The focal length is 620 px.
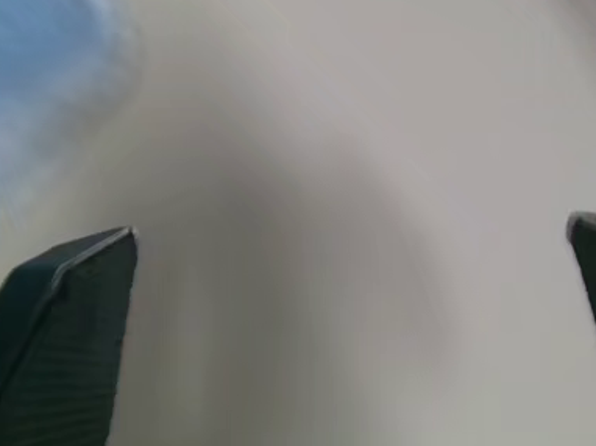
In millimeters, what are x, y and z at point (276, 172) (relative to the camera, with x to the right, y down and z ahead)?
(-6, -15, 182)

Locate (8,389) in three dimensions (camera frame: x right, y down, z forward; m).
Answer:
(-0.028, 0.016, 0.059)

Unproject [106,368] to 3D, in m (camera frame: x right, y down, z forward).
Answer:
(-0.026, 0.020, 0.083)

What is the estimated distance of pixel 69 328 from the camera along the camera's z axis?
7.1cm

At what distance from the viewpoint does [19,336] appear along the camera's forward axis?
6.3 centimetres

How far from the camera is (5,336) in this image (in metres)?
0.063

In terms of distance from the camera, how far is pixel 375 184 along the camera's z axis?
20.5 centimetres

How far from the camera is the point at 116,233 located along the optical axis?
0.093 meters

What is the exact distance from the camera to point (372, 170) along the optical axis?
207 millimetres

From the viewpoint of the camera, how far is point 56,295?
2.72 inches

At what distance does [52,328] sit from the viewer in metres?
0.067

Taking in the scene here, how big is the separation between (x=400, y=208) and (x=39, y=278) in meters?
0.151

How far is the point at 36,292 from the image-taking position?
2.69 inches
